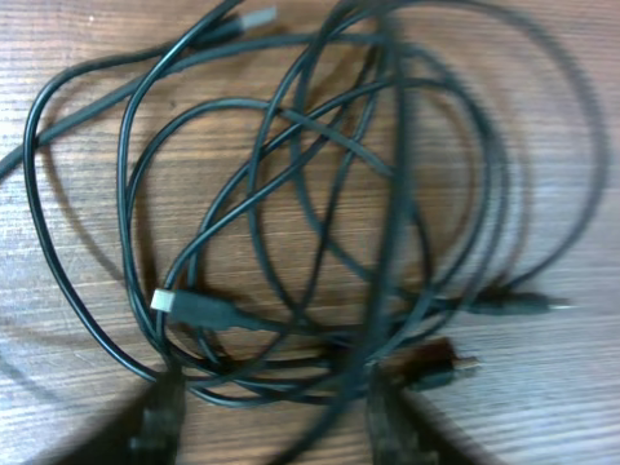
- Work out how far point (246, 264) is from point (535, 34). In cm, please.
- approximately 16.1 cm
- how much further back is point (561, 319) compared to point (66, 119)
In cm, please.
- approximately 6.9 cm
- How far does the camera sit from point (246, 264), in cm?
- approximately 16.9 cm
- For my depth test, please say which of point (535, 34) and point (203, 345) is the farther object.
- point (535, 34)
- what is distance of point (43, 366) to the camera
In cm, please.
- approximately 15.4 cm
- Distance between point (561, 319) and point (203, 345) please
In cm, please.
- approximately 17.3 cm
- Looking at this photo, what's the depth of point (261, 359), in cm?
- approximately 17.3 cm
